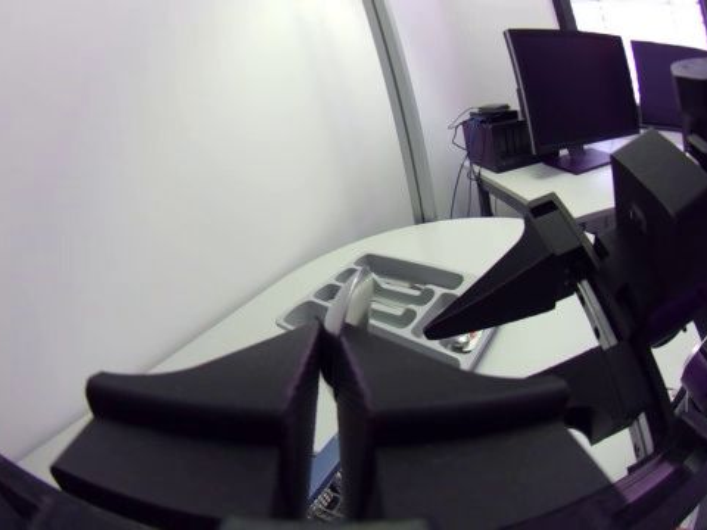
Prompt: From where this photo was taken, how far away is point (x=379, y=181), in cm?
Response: 117.4 cm

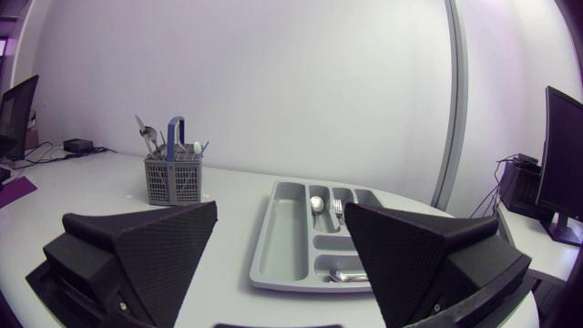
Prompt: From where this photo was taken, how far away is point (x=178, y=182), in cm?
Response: 45.1 cm

